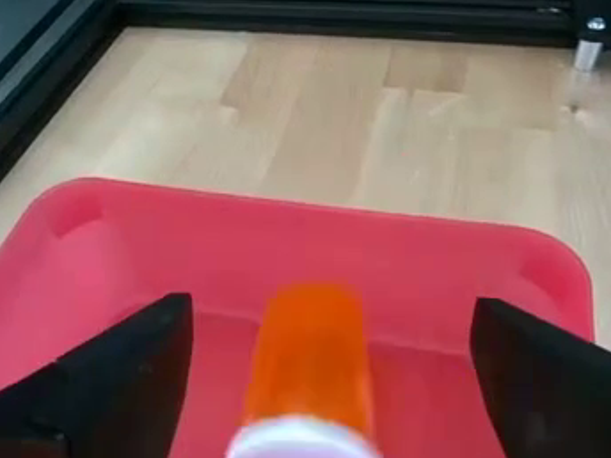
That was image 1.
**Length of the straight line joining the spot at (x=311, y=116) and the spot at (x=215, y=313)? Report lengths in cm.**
13.7

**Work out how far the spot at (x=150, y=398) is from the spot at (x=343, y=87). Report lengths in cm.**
27.8

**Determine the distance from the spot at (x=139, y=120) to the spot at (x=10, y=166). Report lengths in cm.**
7.6

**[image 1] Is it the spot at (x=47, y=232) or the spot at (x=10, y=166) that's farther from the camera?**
spot at (x=10, y=166)

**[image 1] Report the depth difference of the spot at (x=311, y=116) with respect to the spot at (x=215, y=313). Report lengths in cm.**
8.7

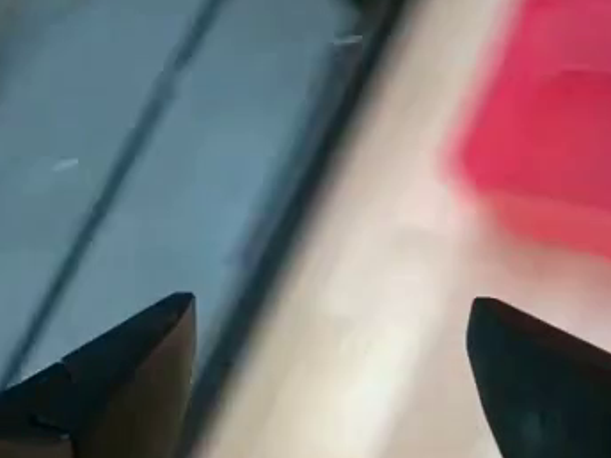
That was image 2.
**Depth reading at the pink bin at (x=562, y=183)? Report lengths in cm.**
31.9

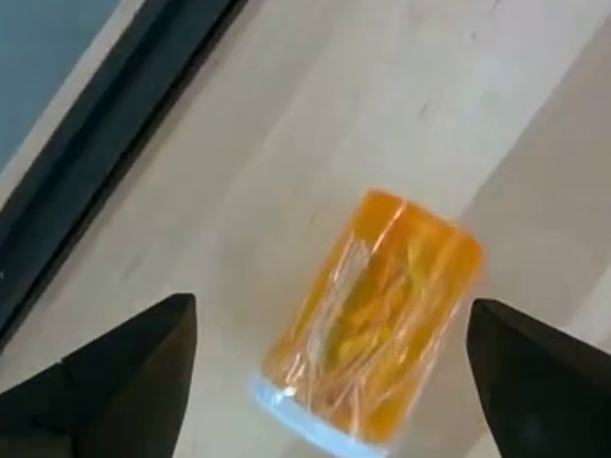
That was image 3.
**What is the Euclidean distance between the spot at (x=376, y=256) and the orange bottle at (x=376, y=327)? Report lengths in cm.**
1.9

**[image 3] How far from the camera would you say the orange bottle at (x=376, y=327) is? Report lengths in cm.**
15.1

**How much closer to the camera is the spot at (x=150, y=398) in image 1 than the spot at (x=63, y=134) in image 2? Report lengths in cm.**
191.8

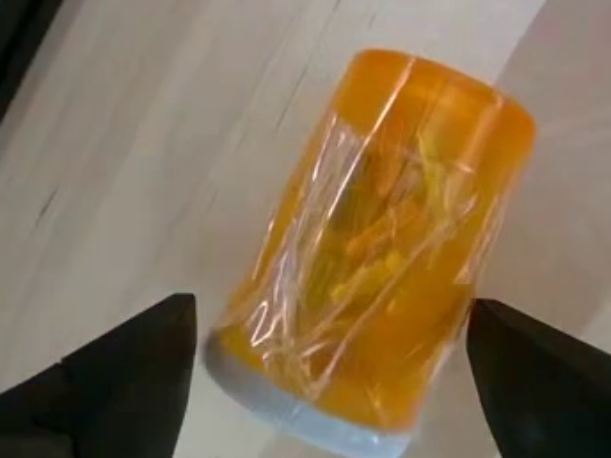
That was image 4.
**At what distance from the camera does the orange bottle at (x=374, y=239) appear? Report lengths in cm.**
10.0

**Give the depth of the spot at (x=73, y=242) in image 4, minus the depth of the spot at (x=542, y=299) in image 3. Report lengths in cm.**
-4.5

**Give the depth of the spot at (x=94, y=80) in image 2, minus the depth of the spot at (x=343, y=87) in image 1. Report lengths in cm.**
169.9

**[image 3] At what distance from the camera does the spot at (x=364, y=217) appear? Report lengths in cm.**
16.1

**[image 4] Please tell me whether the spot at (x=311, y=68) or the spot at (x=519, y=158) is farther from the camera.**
spot at (x=311, y=68)

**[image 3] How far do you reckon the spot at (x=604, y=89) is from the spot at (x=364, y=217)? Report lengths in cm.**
9.4

